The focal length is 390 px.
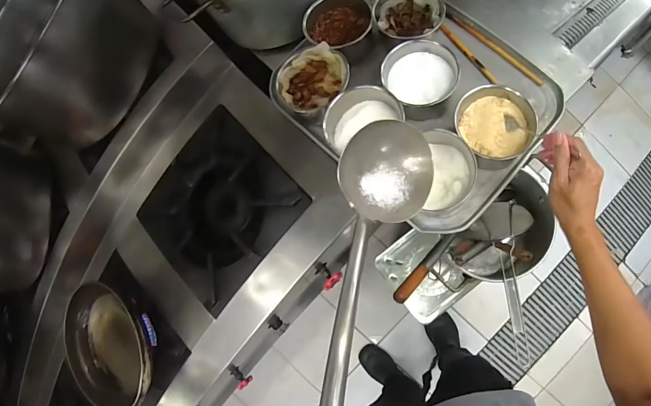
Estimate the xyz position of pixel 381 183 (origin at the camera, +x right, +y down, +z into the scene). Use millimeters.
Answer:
(73, -25, 506)

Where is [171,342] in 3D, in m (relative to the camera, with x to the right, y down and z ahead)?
(-0.342, 0.271, 0.732)

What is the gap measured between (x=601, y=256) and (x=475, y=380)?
38.0 centimetres

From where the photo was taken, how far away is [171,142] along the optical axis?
0.781 metres

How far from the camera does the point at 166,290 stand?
75.1 cm

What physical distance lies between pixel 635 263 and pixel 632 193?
288 mm

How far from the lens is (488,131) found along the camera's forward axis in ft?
1.798

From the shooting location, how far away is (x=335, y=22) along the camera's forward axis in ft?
2.153

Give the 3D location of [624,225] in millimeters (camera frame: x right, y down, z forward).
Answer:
(1147, 64, 1172)

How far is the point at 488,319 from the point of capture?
50.30 inches

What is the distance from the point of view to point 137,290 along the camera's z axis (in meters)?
0.755

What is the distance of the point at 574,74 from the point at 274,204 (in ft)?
1.968

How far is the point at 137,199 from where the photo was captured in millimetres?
785

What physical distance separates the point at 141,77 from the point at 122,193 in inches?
9.74

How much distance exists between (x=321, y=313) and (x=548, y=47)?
1154 mm

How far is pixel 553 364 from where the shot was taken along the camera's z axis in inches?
45.39

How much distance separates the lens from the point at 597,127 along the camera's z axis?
1255 millimetres
